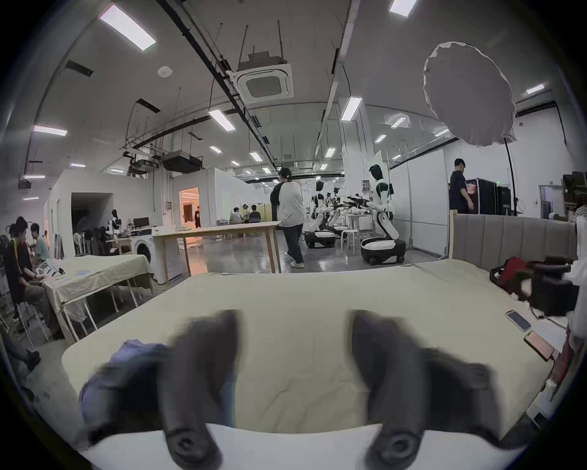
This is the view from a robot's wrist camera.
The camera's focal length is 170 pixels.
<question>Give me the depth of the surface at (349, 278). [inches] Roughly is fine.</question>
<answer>38</answer>
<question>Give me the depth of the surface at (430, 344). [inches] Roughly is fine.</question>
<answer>13</answer>
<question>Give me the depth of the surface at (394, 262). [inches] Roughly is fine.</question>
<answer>92</answer>
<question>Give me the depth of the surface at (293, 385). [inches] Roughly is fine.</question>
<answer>12</answer>
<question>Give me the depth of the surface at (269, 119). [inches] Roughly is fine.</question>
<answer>243</answer>
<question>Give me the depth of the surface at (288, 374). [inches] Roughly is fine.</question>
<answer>13</answer>
